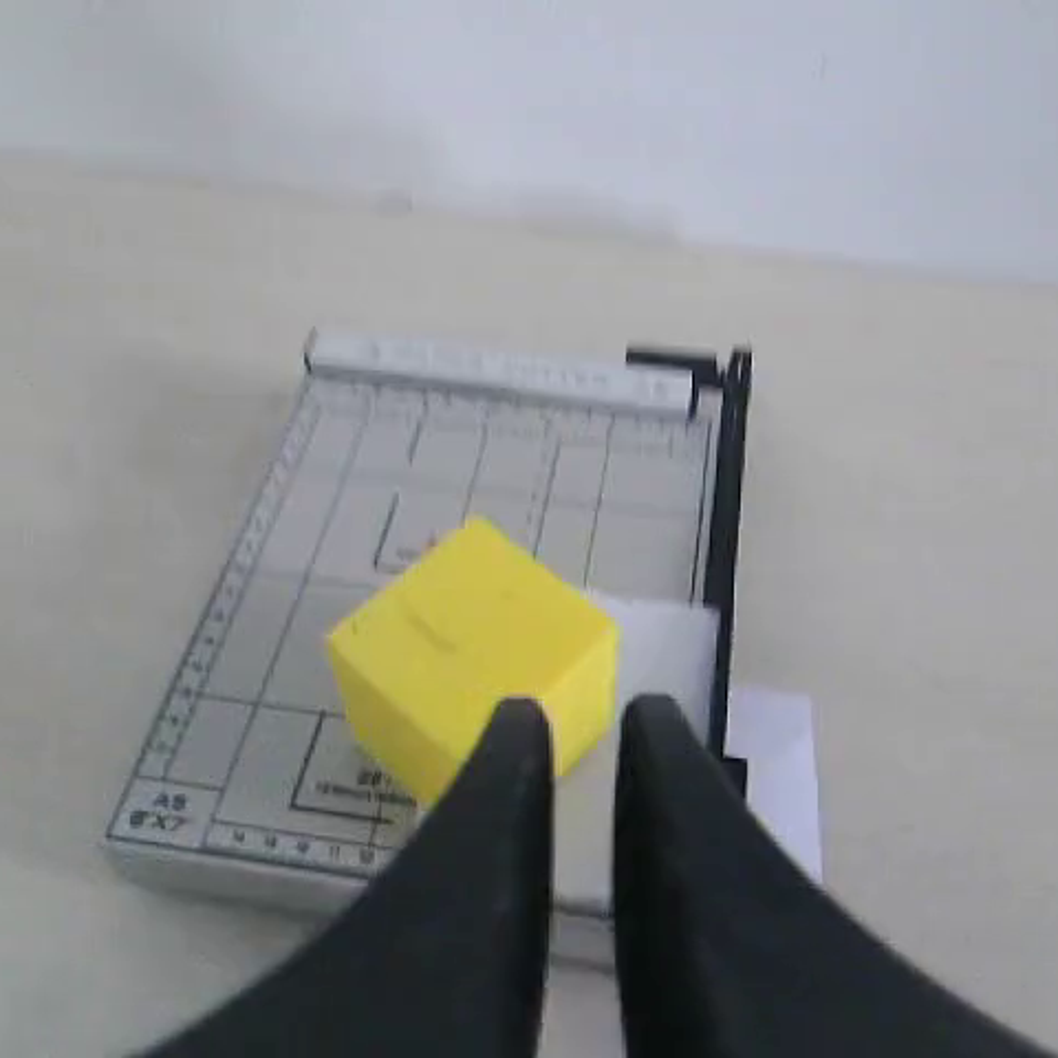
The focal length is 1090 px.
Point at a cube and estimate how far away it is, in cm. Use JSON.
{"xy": [477, 627], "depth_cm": 31.5}
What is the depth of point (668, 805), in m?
0.09
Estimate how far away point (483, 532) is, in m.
0.34
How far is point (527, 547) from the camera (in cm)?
40.8
